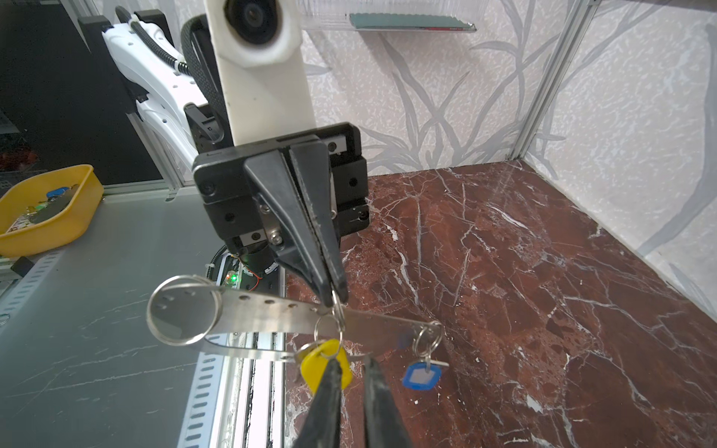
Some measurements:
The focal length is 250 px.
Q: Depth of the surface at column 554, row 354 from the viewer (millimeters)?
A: 386 mm
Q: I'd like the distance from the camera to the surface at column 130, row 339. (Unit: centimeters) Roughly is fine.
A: 41 cm
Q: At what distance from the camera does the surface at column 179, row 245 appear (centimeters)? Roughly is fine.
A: 55 cm
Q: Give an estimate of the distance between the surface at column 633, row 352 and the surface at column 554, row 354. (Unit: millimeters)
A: 121 mm
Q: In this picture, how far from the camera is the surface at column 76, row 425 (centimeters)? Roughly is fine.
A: 33 cm
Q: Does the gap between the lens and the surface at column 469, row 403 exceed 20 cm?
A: yes
